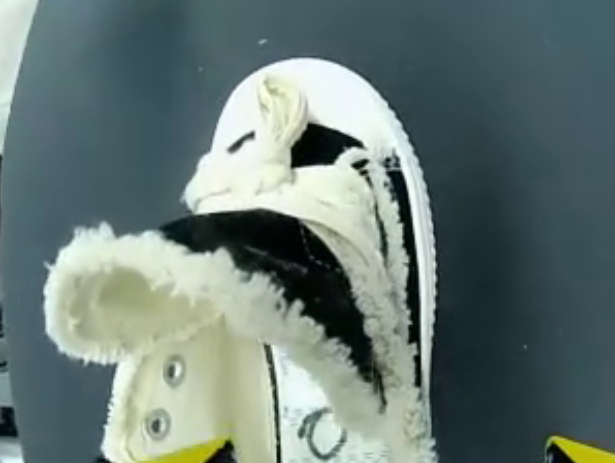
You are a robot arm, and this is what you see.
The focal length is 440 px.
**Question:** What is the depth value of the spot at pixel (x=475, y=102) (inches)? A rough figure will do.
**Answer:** Close to 8 in.

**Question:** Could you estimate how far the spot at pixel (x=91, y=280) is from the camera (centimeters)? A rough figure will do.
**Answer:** I'd estimate 8 cm.

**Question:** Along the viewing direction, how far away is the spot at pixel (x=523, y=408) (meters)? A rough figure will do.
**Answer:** The spot at pixel (x=523, y=408) sits about 0.18 m away.

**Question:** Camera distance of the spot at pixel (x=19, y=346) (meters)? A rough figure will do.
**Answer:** It's 0.25 m away.

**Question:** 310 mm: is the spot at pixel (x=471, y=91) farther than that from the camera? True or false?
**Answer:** False

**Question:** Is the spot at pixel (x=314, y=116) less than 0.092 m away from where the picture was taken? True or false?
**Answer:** False

